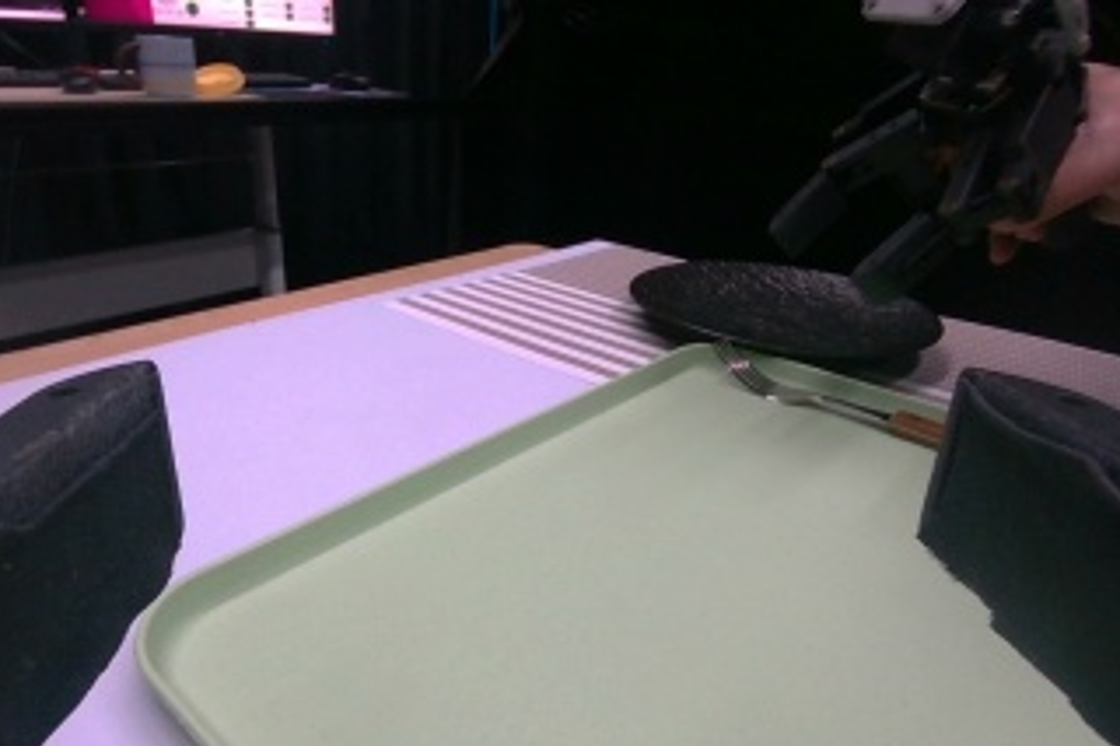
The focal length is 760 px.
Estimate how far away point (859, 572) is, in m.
0.288
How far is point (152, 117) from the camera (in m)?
1.119
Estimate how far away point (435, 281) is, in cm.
62.7
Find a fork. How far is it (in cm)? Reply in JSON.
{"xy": [908, 425], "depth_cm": 39.7}
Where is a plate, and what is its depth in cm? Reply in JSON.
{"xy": [792, 309], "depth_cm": 55.3}
